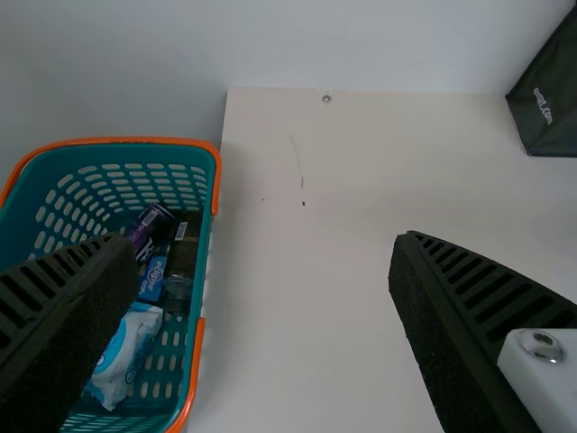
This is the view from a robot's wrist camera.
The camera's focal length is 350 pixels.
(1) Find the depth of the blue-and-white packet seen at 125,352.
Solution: about 19.5 inches
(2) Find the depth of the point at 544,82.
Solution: about 20.2 inches
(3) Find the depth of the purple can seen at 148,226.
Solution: about 22.8 inches
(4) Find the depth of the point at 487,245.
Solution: about 18.9 inches
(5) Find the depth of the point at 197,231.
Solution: about 22.1 inches
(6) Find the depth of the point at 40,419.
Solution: about 2.7 inches
